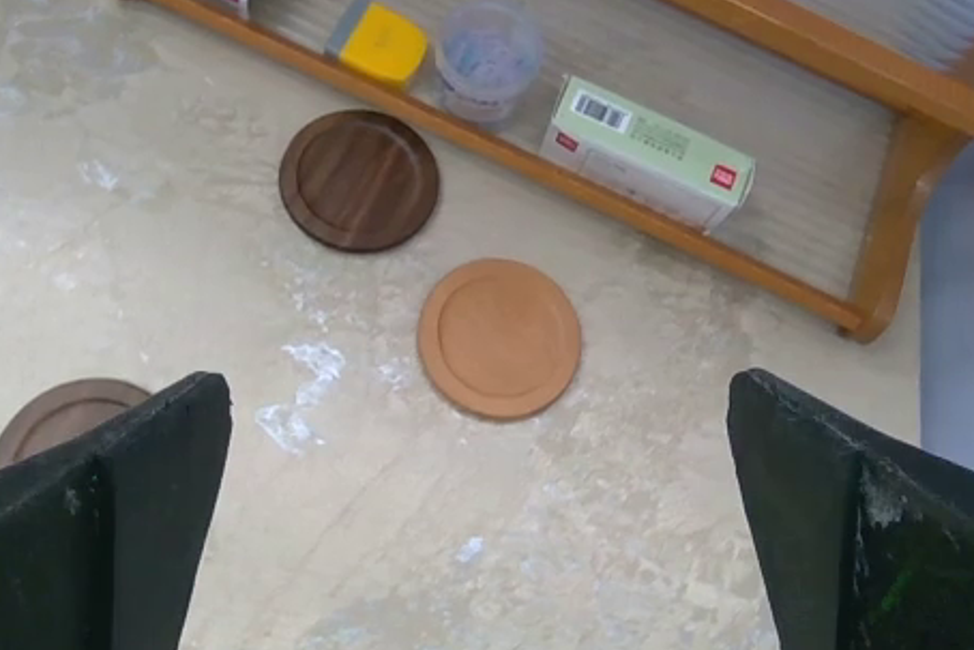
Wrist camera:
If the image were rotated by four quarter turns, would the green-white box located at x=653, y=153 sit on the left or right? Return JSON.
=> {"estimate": "right"}
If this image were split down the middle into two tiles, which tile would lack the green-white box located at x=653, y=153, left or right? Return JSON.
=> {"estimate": "left"}
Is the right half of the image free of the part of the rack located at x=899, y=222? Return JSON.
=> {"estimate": "no"}
